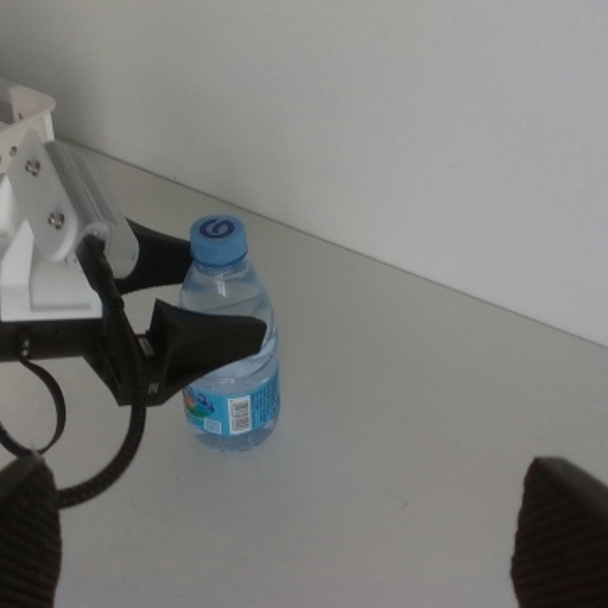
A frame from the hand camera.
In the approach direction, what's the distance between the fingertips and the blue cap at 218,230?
31.0 centimeters
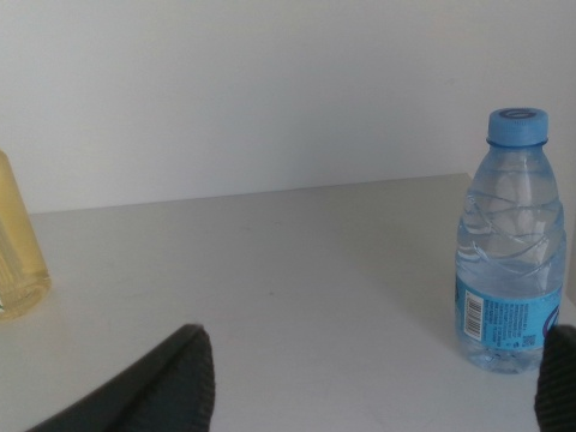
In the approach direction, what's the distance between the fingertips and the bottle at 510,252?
18.9 centimeters
